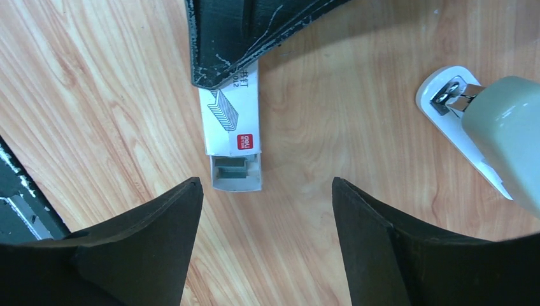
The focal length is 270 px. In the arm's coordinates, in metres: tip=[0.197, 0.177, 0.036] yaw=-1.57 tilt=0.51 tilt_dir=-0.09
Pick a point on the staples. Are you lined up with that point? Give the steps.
Staples: pixel (230, 167)
Where the gripper would land: (256, 174)
Gap right in the image ~ -0.014 m
Gap up in the image ~ 0.005 m
Image right, in the arm's axes = (cos(yaw), sin(yaw)) = (cos(-1.57), sin(-1.57)) = (0.001, -1.000)
Image up, in the arm's axes = (-sin(yaw), cos(yaw)) = (1.000, 0.001)
Move = gap right * image right + gap up * image up = -0.014 * (0.001, -1.000) + 0.005 * (1.000, 0.001) = (0.005, 0.014) m
Goal = tip + move = (0.197, 0.177) + (0.005, 0.014) = (0.202, 0.191) m
Length of the move = sqrt(0.005**2 + 0.014**2) = 0.015 m
Lined up (within 0.02 m)? 0.015 < 0.02, so yes
